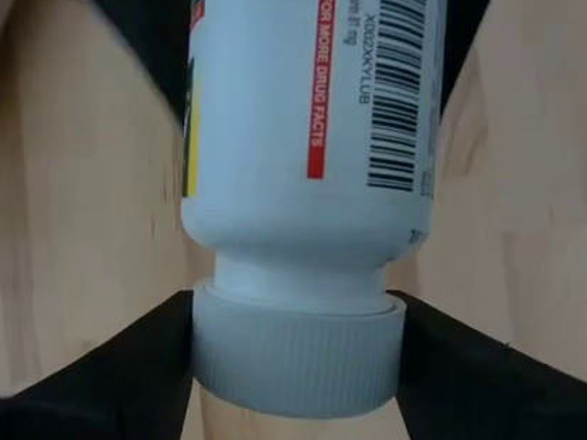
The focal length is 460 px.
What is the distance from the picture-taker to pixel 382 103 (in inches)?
3.10

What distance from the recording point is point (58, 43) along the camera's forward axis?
0.994 feet

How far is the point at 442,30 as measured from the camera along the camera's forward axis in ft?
0.293

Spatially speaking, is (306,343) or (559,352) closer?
(306,343)

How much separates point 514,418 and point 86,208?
28.8 centimetres

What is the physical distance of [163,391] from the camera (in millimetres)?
75

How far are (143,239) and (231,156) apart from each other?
22.9cm

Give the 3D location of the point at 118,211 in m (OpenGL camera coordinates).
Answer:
(-0.115, 0.006, -0.292)

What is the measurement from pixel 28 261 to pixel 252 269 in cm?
27.7

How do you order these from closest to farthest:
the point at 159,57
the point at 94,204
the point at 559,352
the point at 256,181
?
the point at 256,181 → the point at 159,57 → the point at 559,352 → the point at 94,204

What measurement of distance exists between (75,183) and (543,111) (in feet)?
0.947

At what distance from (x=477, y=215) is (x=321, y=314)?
0.215 metres

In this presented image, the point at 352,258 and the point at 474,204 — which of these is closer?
the point at 352,258

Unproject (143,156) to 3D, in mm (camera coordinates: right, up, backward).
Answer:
(-98, 41, -292)

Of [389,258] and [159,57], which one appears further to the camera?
[159,57]

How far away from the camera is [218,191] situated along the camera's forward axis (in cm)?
7.9

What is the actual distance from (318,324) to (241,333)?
14mm

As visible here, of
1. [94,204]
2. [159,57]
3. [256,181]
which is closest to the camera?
[256,181]

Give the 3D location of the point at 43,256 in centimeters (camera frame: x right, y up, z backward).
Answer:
(-17.0, -2.5, -29.7)

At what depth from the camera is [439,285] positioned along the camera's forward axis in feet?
0.884

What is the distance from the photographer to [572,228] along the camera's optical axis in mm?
264

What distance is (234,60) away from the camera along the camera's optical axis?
0.079 metres

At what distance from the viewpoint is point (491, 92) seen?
0.272 meters
